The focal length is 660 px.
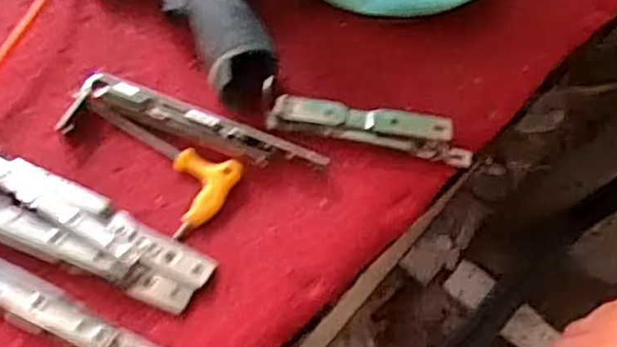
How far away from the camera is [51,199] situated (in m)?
0.448

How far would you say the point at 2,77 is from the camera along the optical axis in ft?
1.681

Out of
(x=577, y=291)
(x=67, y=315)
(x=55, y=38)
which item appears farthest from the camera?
(x=577, y=291)

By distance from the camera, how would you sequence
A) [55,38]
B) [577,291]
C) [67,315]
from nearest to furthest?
[67,315] → [55,38] → [577,291]

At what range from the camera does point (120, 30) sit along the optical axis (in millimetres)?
535

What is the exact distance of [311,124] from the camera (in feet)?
1.618

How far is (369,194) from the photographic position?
0.480 metres

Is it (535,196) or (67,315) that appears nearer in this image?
(67,315)

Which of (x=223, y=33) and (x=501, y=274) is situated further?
(x=501, y=274)

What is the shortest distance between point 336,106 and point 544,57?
20.3 cm

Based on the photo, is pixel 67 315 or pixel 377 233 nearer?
pixel 67 315

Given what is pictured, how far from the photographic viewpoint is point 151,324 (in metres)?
0.425

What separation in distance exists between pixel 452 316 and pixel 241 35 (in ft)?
3.226

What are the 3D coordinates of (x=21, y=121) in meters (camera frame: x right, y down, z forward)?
(-0.216, -0.039, 0.494)

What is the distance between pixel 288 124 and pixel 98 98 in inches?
5.62

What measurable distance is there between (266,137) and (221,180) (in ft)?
0.152

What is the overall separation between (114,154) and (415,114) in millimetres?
227

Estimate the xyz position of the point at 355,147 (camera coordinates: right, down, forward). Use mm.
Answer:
(35, -19, 489)

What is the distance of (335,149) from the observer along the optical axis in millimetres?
488

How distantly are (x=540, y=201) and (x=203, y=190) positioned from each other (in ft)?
3.661

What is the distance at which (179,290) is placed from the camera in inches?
17.00

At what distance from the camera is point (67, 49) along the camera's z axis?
0.530 metres

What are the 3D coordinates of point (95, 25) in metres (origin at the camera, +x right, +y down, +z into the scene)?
(-0.174, -0.122, 0.539)
